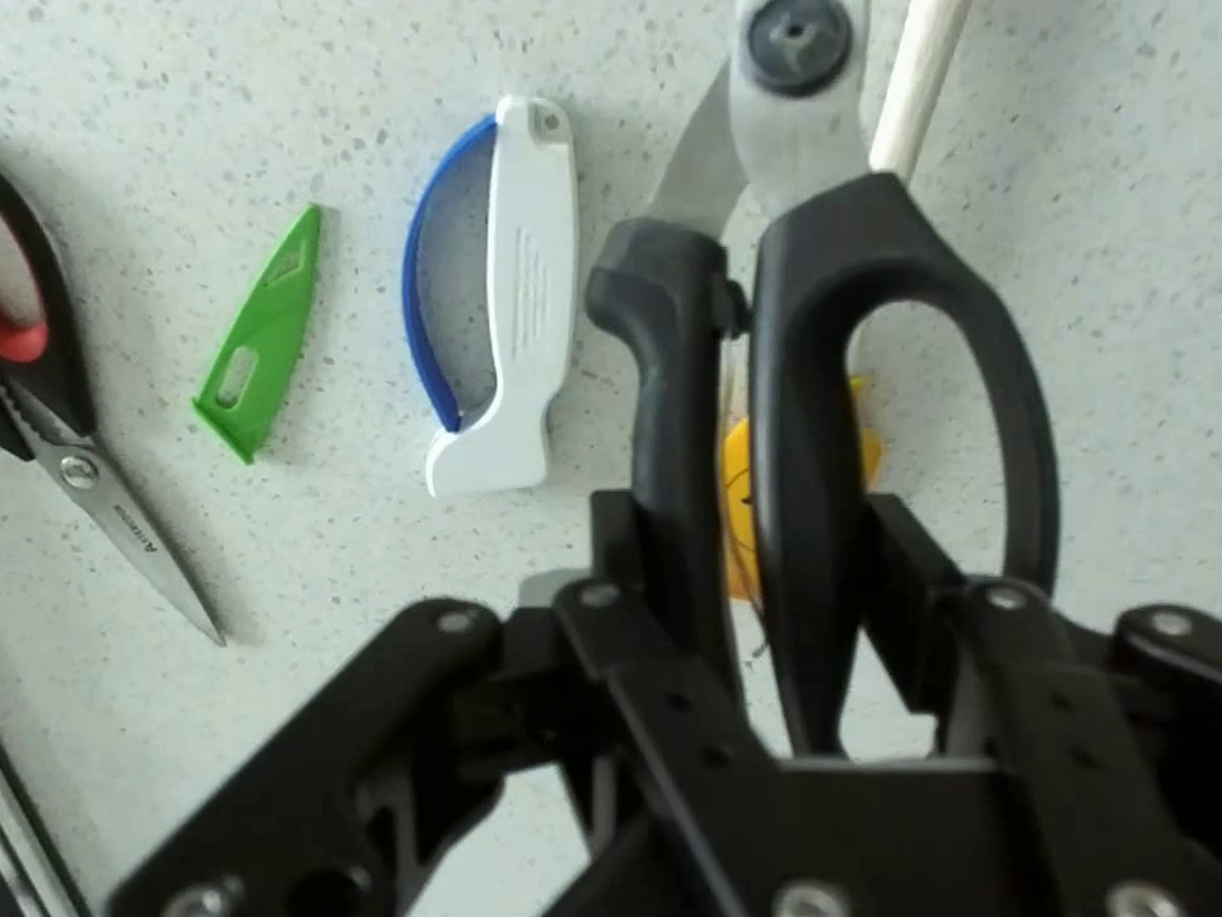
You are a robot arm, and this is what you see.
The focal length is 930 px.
Prompt: As seen in the photo, which lies farther from the camera: the black scissors or the green sheath?
1) the green sheath
2) the black scissors
Response: 1

Prompt: How wide do my fingers need to spread to hold the green sheath?
1) 14mm
2) 77mm
3) 25mm
4) 43mm
Response: 3

